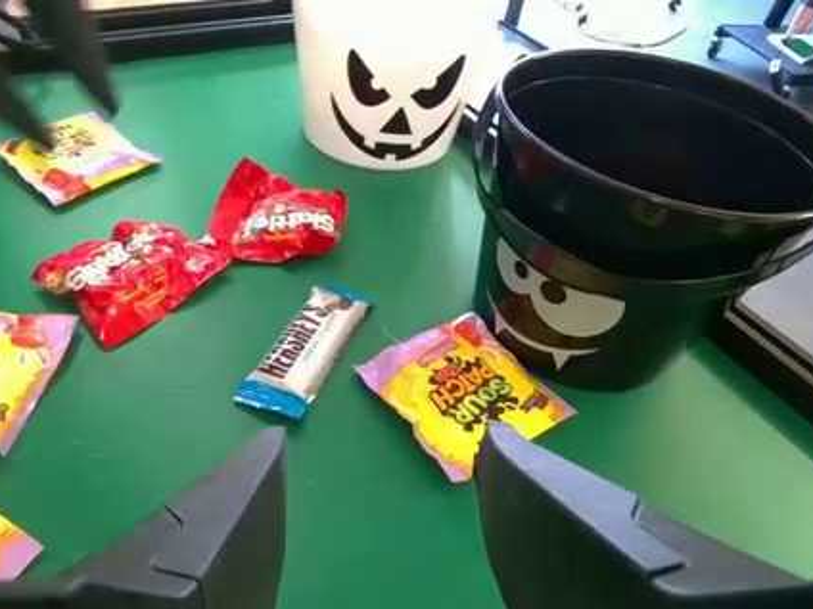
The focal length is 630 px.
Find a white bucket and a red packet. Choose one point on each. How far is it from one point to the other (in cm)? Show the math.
White bucket: pixel (384, 48), depth ~ 36.7 cm
Red packet: pixel (277, 221), depth ~ 36.1 cm
Offset in the image plane ~ 12.1 cm
Depth offset = 36.7 - 36.1 = 0.6 cm
Straight-line distance = sqrt(offset in the image plane**2 + depth offset**2) = sqrt(12.1**2 + 0.6**2) = 12.1 cm
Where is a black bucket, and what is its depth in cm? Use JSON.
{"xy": [677, 169], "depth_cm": 32.8}
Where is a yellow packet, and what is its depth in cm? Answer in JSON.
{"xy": [447, 376], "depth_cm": 29.4}
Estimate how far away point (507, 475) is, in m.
0.089
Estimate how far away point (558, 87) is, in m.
0.316
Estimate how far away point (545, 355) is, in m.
0.302
